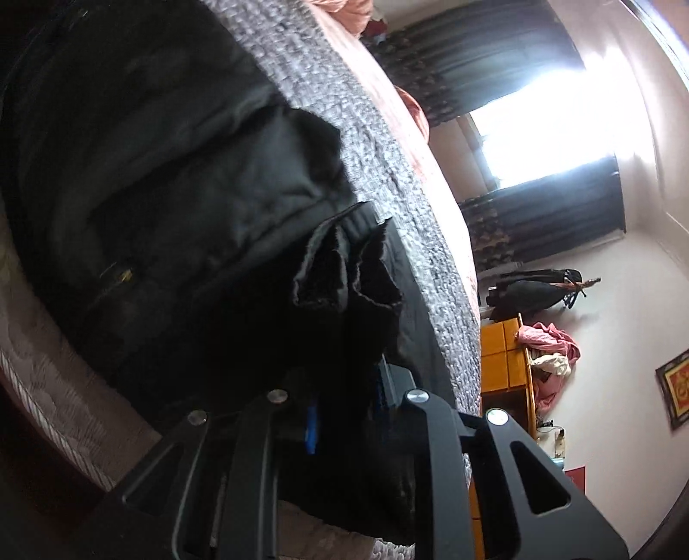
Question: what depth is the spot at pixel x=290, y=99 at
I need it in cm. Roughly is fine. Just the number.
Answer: 23

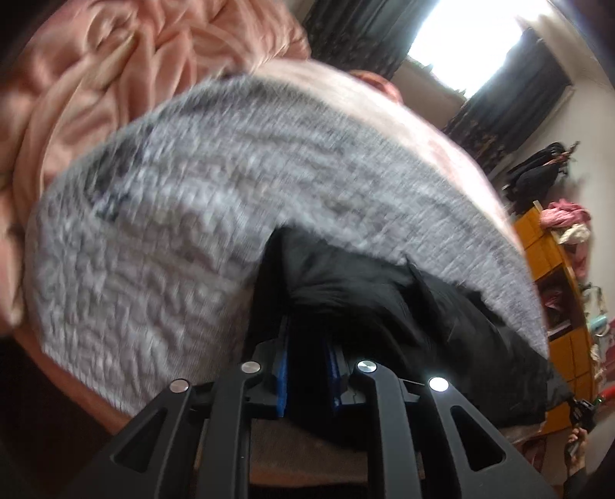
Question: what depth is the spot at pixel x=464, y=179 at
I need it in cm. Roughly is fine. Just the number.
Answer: 82

